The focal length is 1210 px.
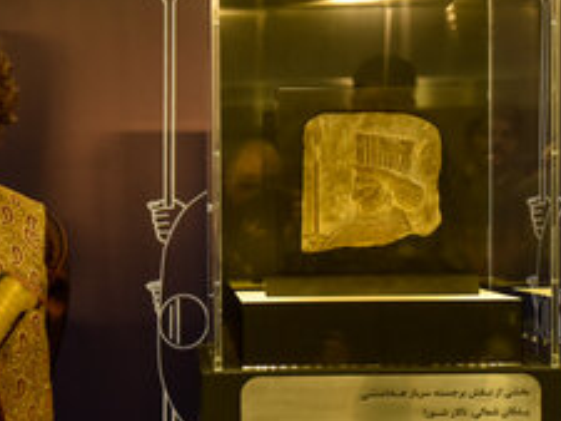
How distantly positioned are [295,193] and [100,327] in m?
1.31

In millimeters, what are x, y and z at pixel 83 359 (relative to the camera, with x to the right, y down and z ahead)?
(-449, 344, 2792)

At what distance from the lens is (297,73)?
1.60 m

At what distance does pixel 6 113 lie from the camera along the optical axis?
7.40ft

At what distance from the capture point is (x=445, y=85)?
1604 mm

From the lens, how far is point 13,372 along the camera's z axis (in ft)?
6.78

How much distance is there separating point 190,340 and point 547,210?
4.42ft

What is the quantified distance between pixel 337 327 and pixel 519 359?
25cm

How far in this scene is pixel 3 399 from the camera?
205 centimetres

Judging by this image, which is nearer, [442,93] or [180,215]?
[442,93]

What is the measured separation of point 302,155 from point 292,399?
1.06 ft

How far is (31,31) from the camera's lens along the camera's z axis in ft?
9.17

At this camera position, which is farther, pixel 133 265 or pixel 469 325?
pixel 133 265

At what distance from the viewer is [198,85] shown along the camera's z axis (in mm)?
2817

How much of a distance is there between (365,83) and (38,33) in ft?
4.56

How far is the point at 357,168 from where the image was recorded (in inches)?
62.9

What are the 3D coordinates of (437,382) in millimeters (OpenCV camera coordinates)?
(206, 225, 1560)

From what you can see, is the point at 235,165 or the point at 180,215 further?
the point at 180,215

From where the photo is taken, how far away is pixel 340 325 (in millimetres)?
1571

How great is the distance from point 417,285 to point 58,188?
4.56ft

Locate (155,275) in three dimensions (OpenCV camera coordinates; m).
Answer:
(-0.29, 0.15, 2.82)
